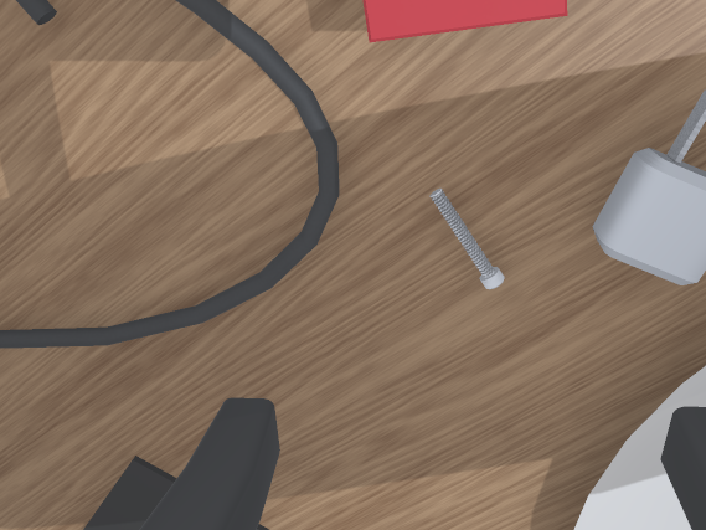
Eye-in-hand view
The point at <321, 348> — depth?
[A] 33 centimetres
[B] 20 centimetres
B
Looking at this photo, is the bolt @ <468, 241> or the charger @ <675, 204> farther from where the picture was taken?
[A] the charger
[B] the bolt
B
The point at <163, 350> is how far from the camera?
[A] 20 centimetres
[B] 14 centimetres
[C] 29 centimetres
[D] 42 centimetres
A
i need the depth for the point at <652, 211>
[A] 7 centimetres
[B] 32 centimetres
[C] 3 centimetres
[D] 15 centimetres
D
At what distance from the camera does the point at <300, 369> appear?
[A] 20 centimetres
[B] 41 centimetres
A
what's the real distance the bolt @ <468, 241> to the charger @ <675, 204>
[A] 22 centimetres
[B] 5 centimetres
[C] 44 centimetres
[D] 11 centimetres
B
